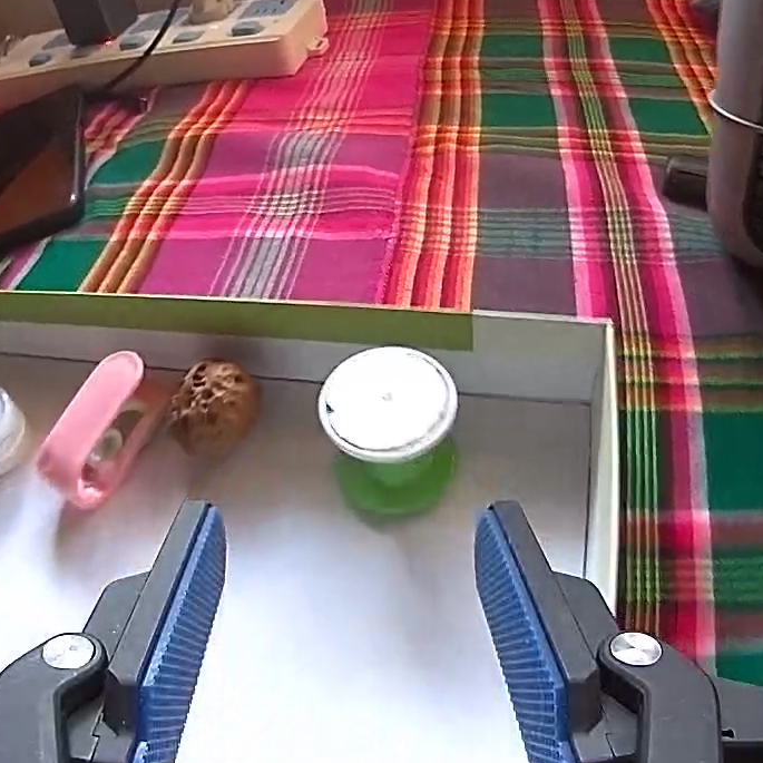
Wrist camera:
(1) If the camera image were flipped horizontally, on which side of the dark phone would the green-and-white spool appear, left or right?
Solution: left
(2) Which way should the dark phone be pushed to move it toward the middle of the photo, right or left?
Solution: right
(3) In a depth map where nearer surfaces are rendered brighter, which of the pink clip or the dark phone would appear darker?
Solution: the dark phone
(4) Which side of the green-and-white spool, right or left from the camera's view, can a gripper come in from sideways with no risk of bumping the pink clip?
Solution: right
(5) Assuming the dark phone and the green-and-white spool were identical in real size, which would cover more pixels, the green-and-white spool or the dark phone?
Solution: the green-and-white spool
(6) A person stands in front of the camera, facing it. Which of their hands, left or right, is farther from the pink clip?
Solution: left
